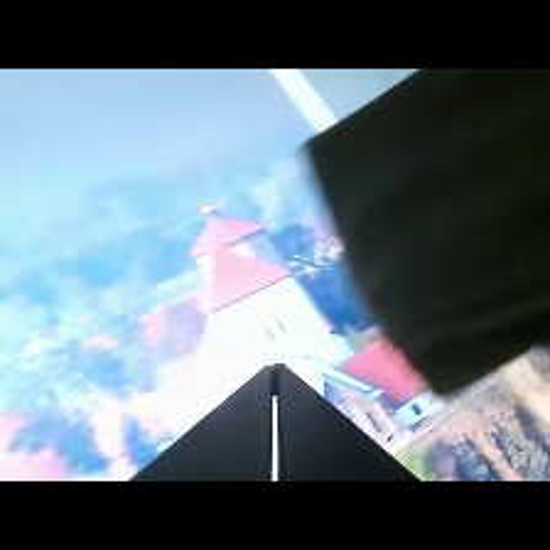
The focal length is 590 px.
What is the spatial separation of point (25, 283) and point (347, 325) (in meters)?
0.290

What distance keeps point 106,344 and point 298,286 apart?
18.5 centimetres

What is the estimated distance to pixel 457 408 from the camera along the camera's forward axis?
533 millimetres

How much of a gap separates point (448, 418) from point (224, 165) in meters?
0.331

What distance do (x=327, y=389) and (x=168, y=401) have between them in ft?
0.455

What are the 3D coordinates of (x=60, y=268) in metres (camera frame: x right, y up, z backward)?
(-0.174, 0.014, -0.523)

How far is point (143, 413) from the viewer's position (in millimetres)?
474

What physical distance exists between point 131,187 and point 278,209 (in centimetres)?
14.9

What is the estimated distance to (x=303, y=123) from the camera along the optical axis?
26.39 inches

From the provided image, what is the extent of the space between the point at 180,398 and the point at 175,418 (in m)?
0.017

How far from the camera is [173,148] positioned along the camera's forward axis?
615 mm

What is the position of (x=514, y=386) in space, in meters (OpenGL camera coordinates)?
(0.243, -0.096, -0.555)

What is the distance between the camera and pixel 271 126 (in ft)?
2.162

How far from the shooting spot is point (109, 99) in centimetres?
63.0

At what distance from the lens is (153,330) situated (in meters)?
0.511

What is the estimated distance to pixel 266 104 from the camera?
0.674 meters

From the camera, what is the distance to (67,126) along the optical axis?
601 millimetres

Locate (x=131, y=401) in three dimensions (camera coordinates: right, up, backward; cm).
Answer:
(-10.1, -9.5, -47.7)
